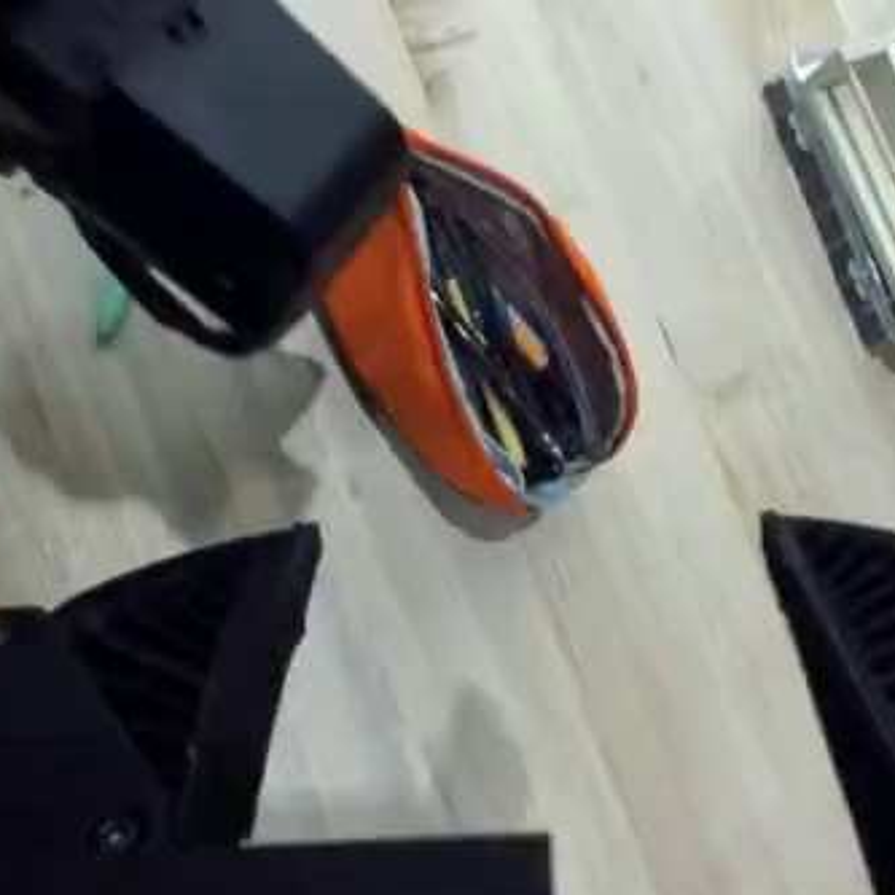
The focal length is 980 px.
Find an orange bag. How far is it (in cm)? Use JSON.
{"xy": [469, 321], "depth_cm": 51.8}
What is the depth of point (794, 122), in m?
0.650
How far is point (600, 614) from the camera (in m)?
0.550
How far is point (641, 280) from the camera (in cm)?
60.2
